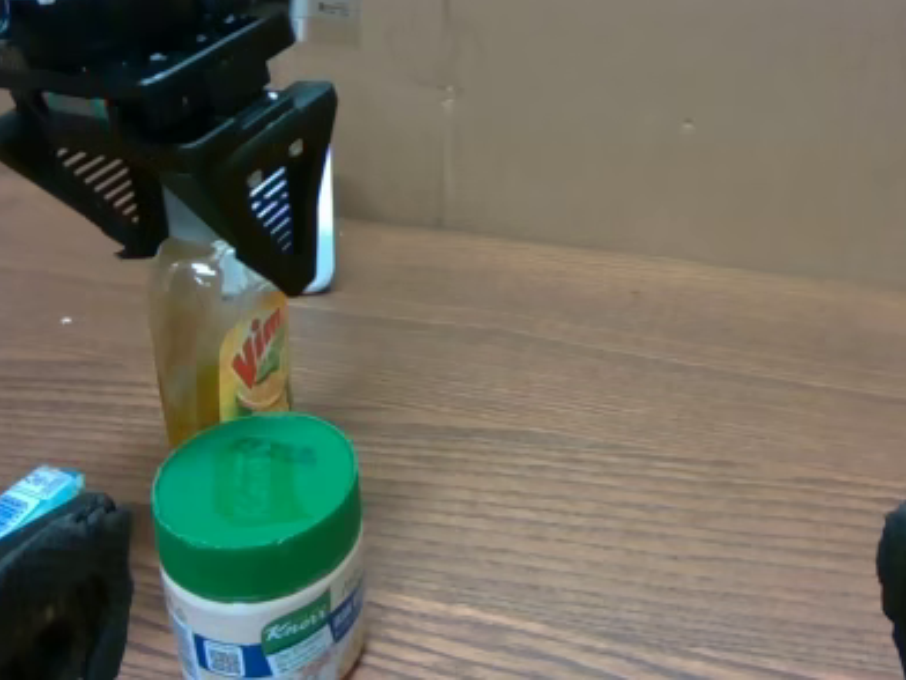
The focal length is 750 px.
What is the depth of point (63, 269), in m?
0.550
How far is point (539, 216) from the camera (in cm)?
64.0
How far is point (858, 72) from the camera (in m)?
0.548
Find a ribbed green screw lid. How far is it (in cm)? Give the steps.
Position in the image: (260, 479)
Endpoints: (156, 518), (358, 497)
Span in the image = sqrt((358 - 156)^2 + (518 - 497)^2) = 203 px
Physical span ≈ 6.1 cm
Distance from the camera = focal length * physical span / span in the image = 750 * 6.1 / 203 = 22.5 cm
